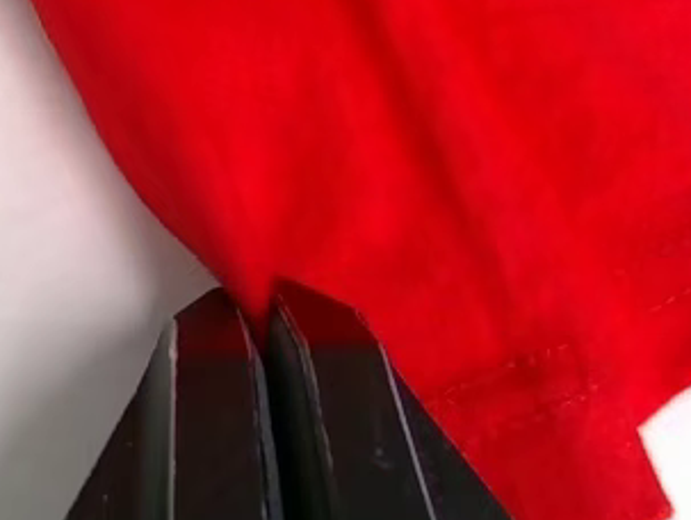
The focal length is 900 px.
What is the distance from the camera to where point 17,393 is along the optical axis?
0.300 feet

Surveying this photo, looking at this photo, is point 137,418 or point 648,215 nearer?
point 137,418

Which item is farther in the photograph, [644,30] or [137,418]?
[644,30]

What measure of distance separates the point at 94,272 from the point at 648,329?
0.229 ft

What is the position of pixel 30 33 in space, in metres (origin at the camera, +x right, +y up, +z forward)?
(-0.036, 0.026, 0.098)

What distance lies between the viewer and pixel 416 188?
10.7cm

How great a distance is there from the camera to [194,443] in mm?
66

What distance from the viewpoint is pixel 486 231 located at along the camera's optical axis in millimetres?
109

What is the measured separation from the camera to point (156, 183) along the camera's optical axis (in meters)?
0.095

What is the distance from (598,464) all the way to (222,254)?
0.166 feet

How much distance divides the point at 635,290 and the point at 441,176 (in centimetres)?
3.1

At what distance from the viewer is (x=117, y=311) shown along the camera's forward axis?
99 millimetres

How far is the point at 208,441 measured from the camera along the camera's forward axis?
6.7cm

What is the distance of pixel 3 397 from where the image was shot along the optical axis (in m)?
0.091

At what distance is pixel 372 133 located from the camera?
0.105 m

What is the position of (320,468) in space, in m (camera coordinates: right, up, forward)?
(-0.002, -0.015, 0.066)

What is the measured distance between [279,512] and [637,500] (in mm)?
60

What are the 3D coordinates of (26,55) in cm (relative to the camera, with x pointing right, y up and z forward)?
(-3.7, 2.3, 9.8)

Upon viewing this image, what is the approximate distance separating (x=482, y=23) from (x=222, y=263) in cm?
4.9

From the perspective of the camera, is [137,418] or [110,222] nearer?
[137,418]

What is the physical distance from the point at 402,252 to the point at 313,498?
44 millimetres
